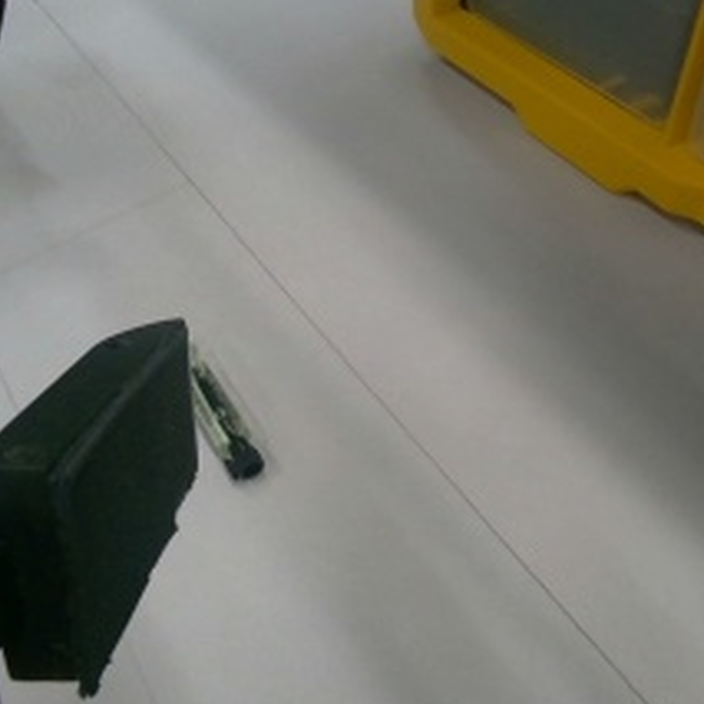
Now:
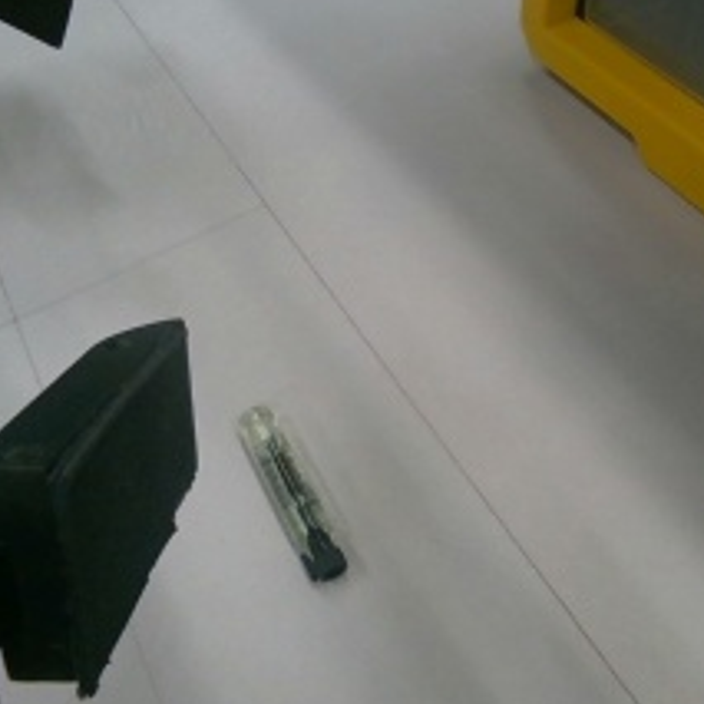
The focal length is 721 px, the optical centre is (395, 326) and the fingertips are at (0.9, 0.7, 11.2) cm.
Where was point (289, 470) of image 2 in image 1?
[211, 392]
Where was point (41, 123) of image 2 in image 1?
out of view
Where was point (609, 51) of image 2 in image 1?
[491, 36]
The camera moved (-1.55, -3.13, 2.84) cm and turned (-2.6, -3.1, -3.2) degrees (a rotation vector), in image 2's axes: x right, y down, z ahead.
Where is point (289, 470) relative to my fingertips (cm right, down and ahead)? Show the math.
Match in image 1: (211, 392)
Lens distortion: small
Corrected for the turn = (211, 392) rotated by (2.6, 3.1, 3.2) degrees = (250, 349)
Parallax in y = 349 − 470 = -121 px
Pixels from centre = 349 − 326 = 23 px
Depth = (focal length × move down − pixels from centre × move ahead) ÷ parallax = (721 × (-3.13) − 23 × 2.84) ÷ (-121) = (-2256.73 − 65.32) ÷ (-121) = -2322.05 ÷ (-121) = 19.2 cm
Right of the camera = (x − centre x) × depth ÷ focal length = (289 − 395) × 19.2 ÷ 721 = -2.8 cm
Down from the camera = (y − centre y) × depth ÷ focal length = (470 − 326) × 19.2 ÷ 721 = 3.8 cm
Offset = (right, down, depth) − fingertips = (-2.8, 3.8, 19.2) − (0.9, 0.7, 11.2) = (-3.7, 3.1, 8.0) cm
Between the fingers? no
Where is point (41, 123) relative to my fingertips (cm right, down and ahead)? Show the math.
Match in image 1: out of view, so can't triangulate
Depth by eye ≈ 29.3 cm
Right of the camera = (x − centre x) × depth ÷ focal length = (41 − 395) × 29.3 ÷ 721 = -14.4 cm
Down from the camera = (y − centre y) × depth ÷ focal length = (123 − 326) × 29.3 ÷ 721 = -8.2 cm
Offset = (right, down, depth) − fingertips = (-14.4, -8.2, 29.3) − (0.9, 0.7, 11.2) = (-15.3, -8.9, 18.1) cm
Between the fingers? no
